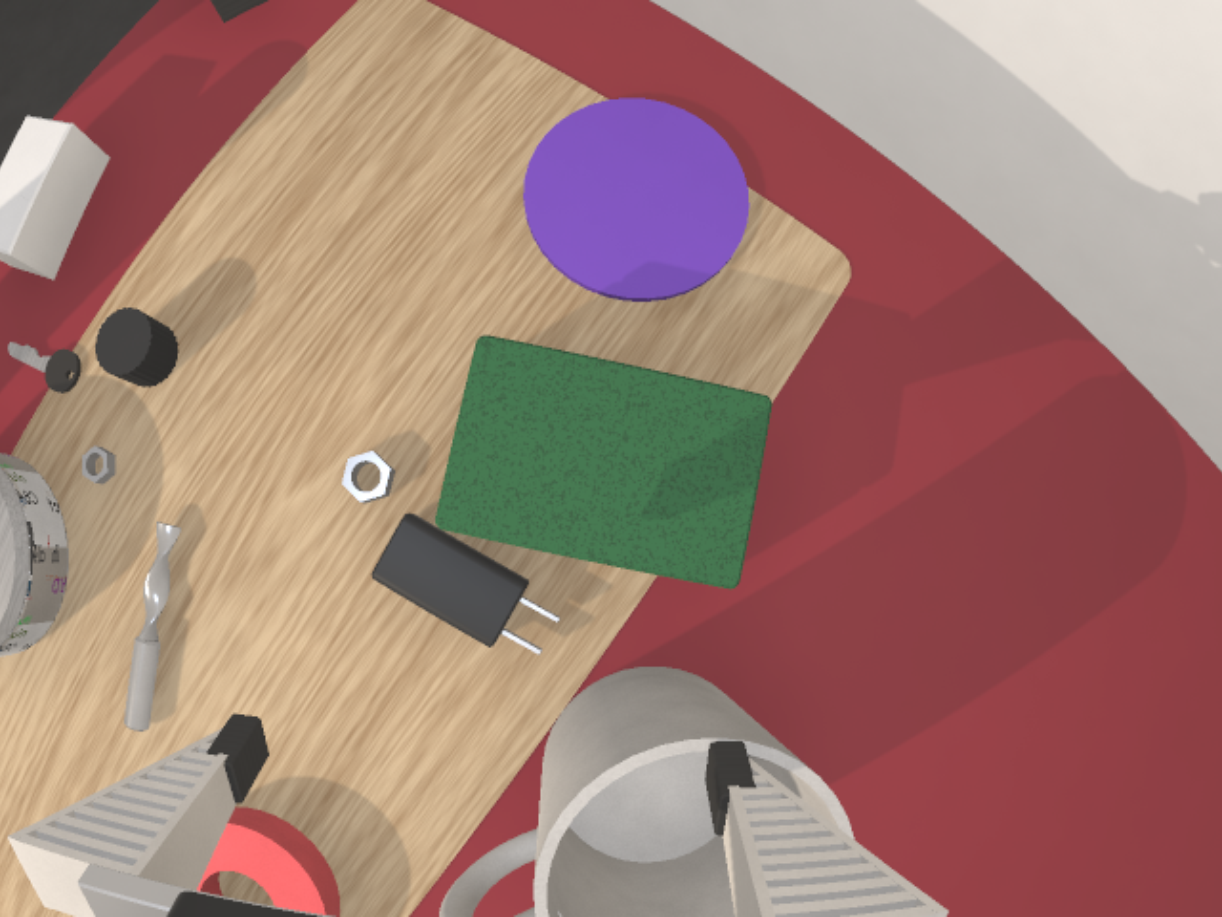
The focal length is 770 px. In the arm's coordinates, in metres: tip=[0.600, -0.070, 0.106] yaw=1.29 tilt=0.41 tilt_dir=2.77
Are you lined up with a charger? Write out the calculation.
Charger: at (453, 581)
Spot straight below the gripper: (507, 679)
Gap right in the image ≈ -0.017 m
Gap up in the image ≈ 0.035 m
Image right, in the arm's axes = (cos(yaw), sin(yaw)) = (cos(1.29), sin(1.29)) = (0.277, 0.961)
Image up, in the arm's axes = (-sin(yaw), cos(yaw)) = (-0.961, 0.277)
Move = gap right × image right + gap up × image up = -0.017 × (0.277, 0.961) + 0.035 × (-0.961, 0.277) = (-0.038, -0.007) m
Target = tip + move = (0.600, -0.070) + (-0.038, -0.007) = (0.562, -0.077) m
Distance to move = √((-0.038)² + (-0.007)²) = 0.039 m
Lined up (within 0.02 m)? 0.039 ≥ 0.02, so no
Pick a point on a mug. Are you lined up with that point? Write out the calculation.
Mug: at (640, 814)
Spot straight below the gripper: (507, 679)
Gap right in the image ≈ 0.049 m
Gap up in the image ≈ -0.049 m
Image right, in the arm's axes = (cos(yaw), sin(yaw)) = (cos(1.29), sin(1.29)) = (0.277, 0.961)
Image up, in the arm's axes = (-sin(yaw), cos(yaw)) = (-0.961, 0.277)
Move = gap right × image right + gap up × image up = 0.049 × (0.277, 0.961) + (-0.049) × (-0.961, 0.277) = (0.061, 0.034) m
Target = tip + move = (0.600, -0.070) + (0.061, 0.034) = (0.661, -0.036) m
Distance to move = √(0.061² + 0.034²) = 0.070 m
Lined up (within 0.02 m)? 0.070 ≥ 0.02, so no
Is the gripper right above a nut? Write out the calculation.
Nut: at (354, 470)
Spot straight below the gripper: (507, 679)
Gap right in the image ≈ -0.056 m
Gap up in the image ≈ 0.071 m
Image right, in the arm's axes = (cos(yaw), sin(yaw)) = (cos(1.29), sin(1.29)) = (0.277, 0.961)
Image up, in the arm's axes = (-sin(yaw), cos(yaw)) = (-0.961, 0.277)
Move = gap right × image right + gap up × image up = -0.056 × (0.277, 0.961) + 0.071 × (-0.961, 0.277) = (-0.084, -0.034) m
Target = tip + move = (0.600, -0.070) + (-0.084, -0.034) = (0.516, -0.104) m
Distance to move = √((-0.084)² + (-0.034)²) = 0.091 m
Lined up (within 0.02 m)? 0.091 ≥ 0.02, so no
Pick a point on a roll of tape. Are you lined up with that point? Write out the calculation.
Roll of tape: at (273, 862)
Spot straight below the gripper: (507, 679)
Gap right in the image ≈ -0.083 m
Gap up in the image ≈ -0.072 m
Image right, in the arm's axes = (cos(yaw), sin(yaw)) = (cos(1.29), sin(1.29)) = (0.277, 0.961)
Image up, in the arm's axes = (-sin(yaw), cos(yaw)) = (-0.961, 0.277)
Move = gap right × image right + gap up × image up = -0.083 × (0.277, 0.961) + (-0.072) × (-0.961, 0.277) = (0.046, -0.100) m
Target = tip + move = (0.600, -0.070) + (0.046, -0.100) = (0.646, -0.170) m
Distance to move = √(0.046² + (-0.100)²) = 0.110 m
Lined up (within 0.02 m)? 0.110 ≥ 0.02, so no
